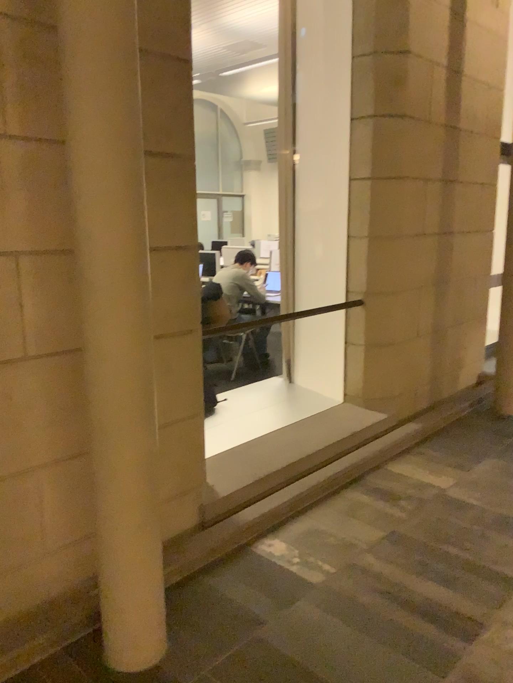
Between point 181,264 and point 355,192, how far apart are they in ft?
6.15

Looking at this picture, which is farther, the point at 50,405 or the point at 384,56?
the point at 384,56

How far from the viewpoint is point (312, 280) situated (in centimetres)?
443

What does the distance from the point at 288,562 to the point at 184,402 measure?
84 cm

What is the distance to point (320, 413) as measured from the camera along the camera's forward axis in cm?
403

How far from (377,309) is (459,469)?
3.99 feet

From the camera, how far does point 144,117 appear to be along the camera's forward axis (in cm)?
227

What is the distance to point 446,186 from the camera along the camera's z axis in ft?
14.4

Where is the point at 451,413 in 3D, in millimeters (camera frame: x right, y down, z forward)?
(1503, 611, 4348)

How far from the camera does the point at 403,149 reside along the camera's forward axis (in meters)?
3.83

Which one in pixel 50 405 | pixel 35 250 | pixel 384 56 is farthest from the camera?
pixel 384 56

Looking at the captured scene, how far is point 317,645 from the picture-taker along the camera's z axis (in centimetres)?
200

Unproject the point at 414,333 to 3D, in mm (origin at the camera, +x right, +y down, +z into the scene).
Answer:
(1204, -4, 4301)

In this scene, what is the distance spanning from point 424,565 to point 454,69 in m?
3.55

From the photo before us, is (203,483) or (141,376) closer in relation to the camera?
(141,376)

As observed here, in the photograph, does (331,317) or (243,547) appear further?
(331,317)

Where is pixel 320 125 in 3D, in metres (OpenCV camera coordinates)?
(0.48, -1.53, 4.14)

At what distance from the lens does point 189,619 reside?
2.13 meters

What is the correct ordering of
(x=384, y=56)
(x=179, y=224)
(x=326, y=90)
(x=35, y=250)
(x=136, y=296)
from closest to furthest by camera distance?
(x=136, y=296)
(x=35, y=250)
(x=179, y=224)
(x=384, y=56)
(x=326, y=90)

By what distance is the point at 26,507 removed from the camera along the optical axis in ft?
7.13

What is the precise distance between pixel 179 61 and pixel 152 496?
174 centimetres

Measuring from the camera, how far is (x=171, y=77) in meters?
2.35

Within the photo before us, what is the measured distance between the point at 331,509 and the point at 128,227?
6.38ft
